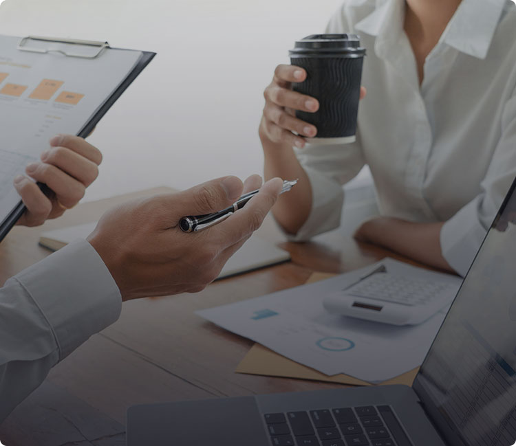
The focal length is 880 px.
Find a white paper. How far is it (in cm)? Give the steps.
Location: (333, 332)
Edge pixels: (197, 312), (434, 337)
Span in the image = sqrt((434 - 197)^2 + (337 - 312)^2) = 238 px
True span ≈ 27.3 cm
Depth = focal length * true span / span in the image = 880 * 27.3 / 238 = 100.9 cm
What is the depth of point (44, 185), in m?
1.108
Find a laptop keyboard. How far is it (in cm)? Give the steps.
Location: (332, 427)
Edge pixels: (267, 429), (398, 426)
Span in the image = sqrt((398 - 267)^2 + (429 - 426)^2) = 131 px
True span ≈ 11.9 cm
Depth = focal length * true span / span in the image = 880 * 11.9 / 131 = 79.9 cm
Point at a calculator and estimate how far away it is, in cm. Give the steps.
Location: (391, 297)
Edge pixels: (323, 302), (455, 295)
Span in the image = sqrt((455 - 323)^2 + (302 - 295)^2) = 132 px
True span ≈ 15.9 cm
Depth = focal length * true span / span in the image = 880 * 15.9 / 132 = 106.0 cm
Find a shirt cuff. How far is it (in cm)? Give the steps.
Location: (73, 293)
Edge pixels: (58, 251), (87, 337)
Span in the image = sqrt((87 - 58)^2 + (337 - 251)^2) = 91 px
True span ≈ 8.7 cm
Depth = focal length * true span / span in the image = 880 * 8.7 / 91 = 84.1 cm
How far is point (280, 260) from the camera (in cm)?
124.7
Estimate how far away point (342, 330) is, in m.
1.015
